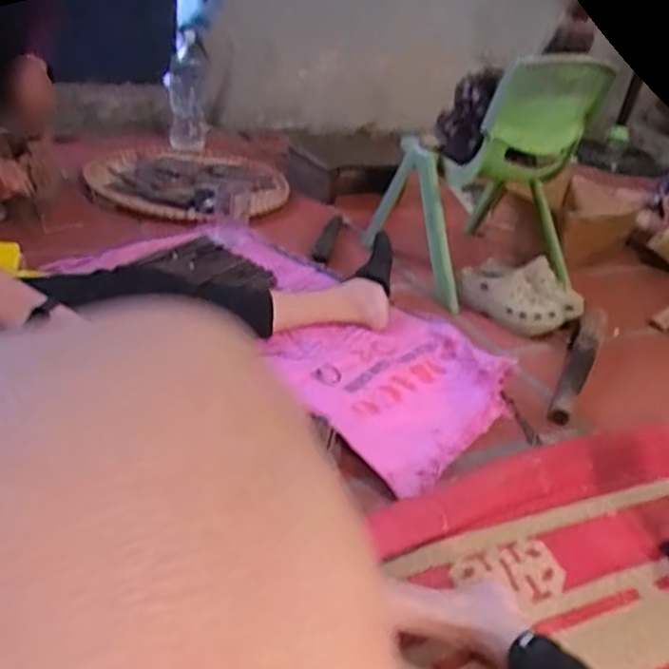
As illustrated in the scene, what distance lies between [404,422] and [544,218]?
27.23 inches

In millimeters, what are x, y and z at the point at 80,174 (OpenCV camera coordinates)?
(-583, -367, 1554)

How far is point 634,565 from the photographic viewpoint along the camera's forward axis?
2.848 ft

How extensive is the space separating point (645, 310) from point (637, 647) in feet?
3.099

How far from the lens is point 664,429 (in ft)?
3.581

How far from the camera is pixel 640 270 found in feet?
5.527

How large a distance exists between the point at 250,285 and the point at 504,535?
0.687 metres

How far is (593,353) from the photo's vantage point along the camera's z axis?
1.219 meters

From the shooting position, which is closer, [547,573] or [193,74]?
[547,573]

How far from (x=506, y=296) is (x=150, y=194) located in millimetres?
851

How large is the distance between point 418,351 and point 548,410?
0.762ft

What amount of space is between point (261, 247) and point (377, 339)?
0.354 m

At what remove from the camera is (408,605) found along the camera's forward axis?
668 mm

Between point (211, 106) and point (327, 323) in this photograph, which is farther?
point (211, 106)

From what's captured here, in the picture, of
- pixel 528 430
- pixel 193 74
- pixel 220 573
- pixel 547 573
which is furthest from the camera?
pixel 193 74

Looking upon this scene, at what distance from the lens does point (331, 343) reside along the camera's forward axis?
1.146 meters

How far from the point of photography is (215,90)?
200.1cm

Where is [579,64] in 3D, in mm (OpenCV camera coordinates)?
(434, -479, 1201)

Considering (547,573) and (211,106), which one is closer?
(547,573)

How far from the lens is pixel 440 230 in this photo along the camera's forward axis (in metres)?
1.353

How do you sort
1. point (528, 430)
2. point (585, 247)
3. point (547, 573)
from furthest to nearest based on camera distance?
point (585, 247), point (528, 430), point (547, 573)

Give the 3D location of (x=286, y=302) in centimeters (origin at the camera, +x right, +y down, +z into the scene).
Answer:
(-8.3, -5.5, 117.4)

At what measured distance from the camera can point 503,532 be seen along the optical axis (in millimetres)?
863
